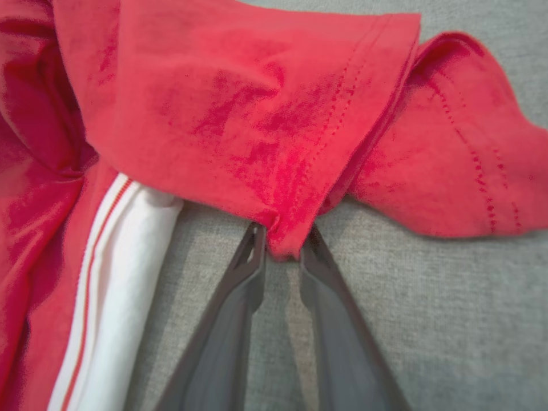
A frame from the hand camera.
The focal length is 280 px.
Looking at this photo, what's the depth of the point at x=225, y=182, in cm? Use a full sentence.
Relative to the camera, the point at x=225, y=182 sits at a depth of 10.2 cm.
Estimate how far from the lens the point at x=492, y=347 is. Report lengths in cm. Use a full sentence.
The point at x=492, y=347 is at a depth of 7.3 cm.
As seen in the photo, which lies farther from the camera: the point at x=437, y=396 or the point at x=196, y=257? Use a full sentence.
Of the point at x=437, y=396 and the point at x=196, y=257, the more distant from the viewpoint is the point at x=196, y=257.
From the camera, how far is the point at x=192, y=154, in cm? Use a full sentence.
The distance between the lens and the point at x=192, y=154 is 10.2 cm.
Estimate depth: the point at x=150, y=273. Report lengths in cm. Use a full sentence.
The distance between the lens and the point at x=150, y=273 is 10.3 cm.
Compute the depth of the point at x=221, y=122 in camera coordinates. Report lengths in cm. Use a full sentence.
Measured from the camera, the point at x=221, y=122 is 10.3 cm away.
